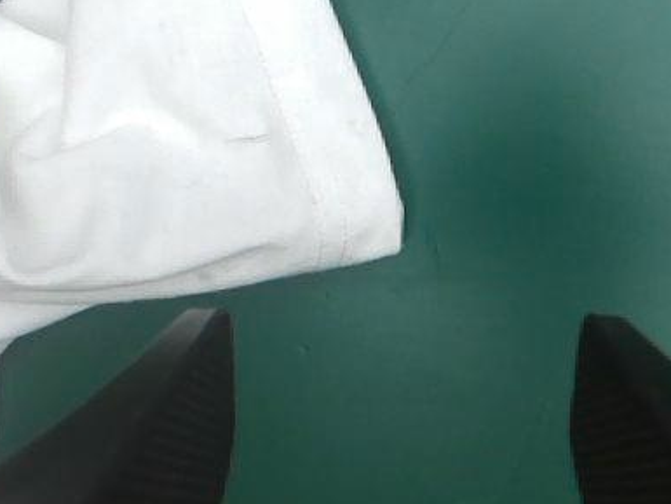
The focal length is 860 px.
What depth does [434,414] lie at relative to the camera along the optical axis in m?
0.24

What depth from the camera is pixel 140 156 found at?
0.22 meters

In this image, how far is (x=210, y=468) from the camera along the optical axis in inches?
4.51

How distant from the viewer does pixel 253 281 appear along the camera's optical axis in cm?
22.7

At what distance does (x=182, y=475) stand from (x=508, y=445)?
0.15 m

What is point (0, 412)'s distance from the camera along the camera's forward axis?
274mm

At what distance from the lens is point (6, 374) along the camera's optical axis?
271mm

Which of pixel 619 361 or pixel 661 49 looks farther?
pixel 661 49

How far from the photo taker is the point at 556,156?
22.1cm

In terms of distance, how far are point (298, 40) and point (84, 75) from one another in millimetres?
56

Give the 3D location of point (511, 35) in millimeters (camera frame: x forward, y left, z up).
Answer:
(218, -46, 56)

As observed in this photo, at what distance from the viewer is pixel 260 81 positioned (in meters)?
0.23

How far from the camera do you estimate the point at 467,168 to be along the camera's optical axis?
0.23 meters

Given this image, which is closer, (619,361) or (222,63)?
(619,361)

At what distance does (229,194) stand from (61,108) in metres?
0.05

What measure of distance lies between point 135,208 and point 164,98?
0.111ft

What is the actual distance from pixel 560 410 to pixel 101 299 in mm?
123

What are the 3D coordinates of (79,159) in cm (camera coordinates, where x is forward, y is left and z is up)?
(21.5, 6.3, 2.3)

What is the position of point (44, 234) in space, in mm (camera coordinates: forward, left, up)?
(206, 67, 4)

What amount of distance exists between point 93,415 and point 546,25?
0.538 ft
